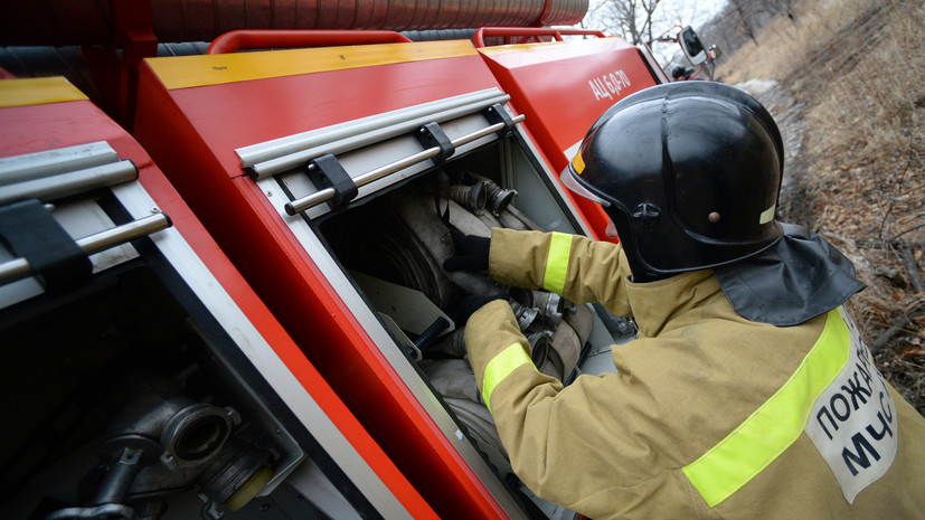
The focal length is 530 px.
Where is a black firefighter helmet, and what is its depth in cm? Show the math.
Position in the image: (707, 200)
Opposite edges: (609, 111), (832, 308)
Size in the image = √((832 − 609)² + (308 − 111)²) = 298 px
Actual size ≈ 39.0 cm
Distance = focal length × actual size / size in the image = 530 × 39.0 / 298 = 69.4 cm
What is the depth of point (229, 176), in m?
0.663
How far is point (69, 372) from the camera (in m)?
0.689
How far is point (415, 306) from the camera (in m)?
1.006
